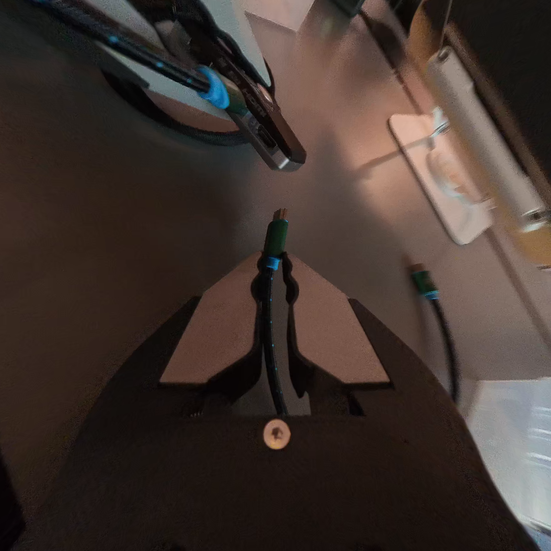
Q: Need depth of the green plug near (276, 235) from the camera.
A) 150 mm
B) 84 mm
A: A)
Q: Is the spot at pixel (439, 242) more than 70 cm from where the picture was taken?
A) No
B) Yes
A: A)
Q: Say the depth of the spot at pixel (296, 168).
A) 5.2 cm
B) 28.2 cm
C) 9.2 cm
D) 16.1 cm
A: D)
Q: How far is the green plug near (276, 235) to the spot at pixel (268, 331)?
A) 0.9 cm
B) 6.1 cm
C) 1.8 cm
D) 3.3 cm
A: B)
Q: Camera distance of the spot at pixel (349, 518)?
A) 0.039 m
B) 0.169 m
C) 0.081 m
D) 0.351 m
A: A)
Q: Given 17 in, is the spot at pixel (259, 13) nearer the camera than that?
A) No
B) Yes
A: B)
